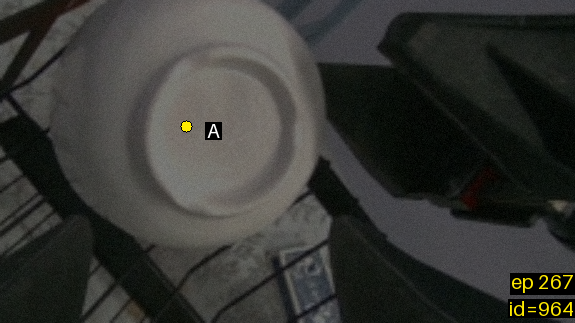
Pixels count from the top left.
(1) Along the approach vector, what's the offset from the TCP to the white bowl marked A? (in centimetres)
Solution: 4.4 cm
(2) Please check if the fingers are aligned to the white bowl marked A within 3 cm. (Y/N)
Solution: Y
